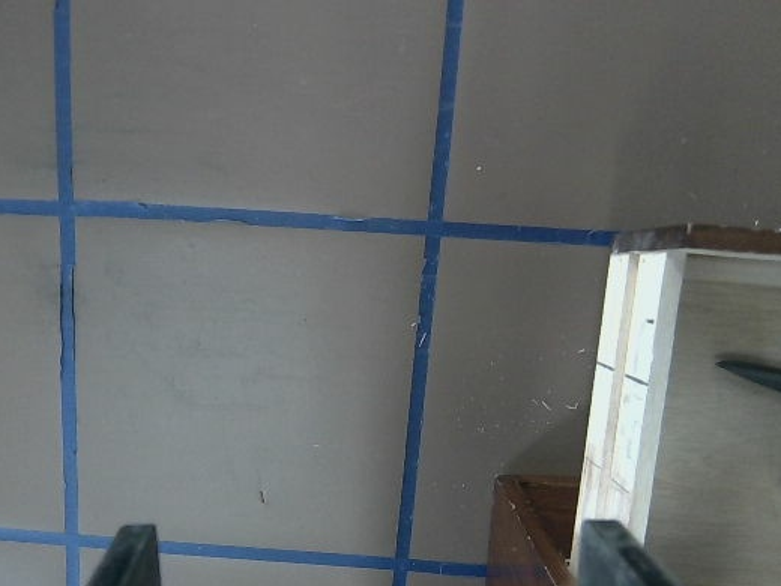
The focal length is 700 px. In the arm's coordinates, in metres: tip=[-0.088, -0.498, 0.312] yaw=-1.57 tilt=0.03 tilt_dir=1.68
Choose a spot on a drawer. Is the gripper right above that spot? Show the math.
Drawer: at (637, 377)
Spot straight below the gripper: (358, 319)
Offset right in the image ≈ 0.119 m
Offset up in the image ≈ -0.002 m
Image right, in the arm's axes = (cos(yaw), sin(yaw)) = (cos(-1.57), sin(-1.57)) = (0.001, -1.000)
Image up, in the arm's axes = (-sin(yaw), cos(yaw)) = (1.000, 0.001)
Move = offset right · image right + offset up · image up = 0.119 · (0.001, -1.000) + (-0.002) · (1.000, 0.001) = (-0.002, -0.119) m
New position = tip + move = (-0.088, -0.498) + (-0.002, -0.119) = (-0.090, -0.617) m
Distance to move = √((-0.002)² + (-0.119)²) = 0.119 m
Lined up (within 0.02 m)? 0.119 ≥ 0.02, so no
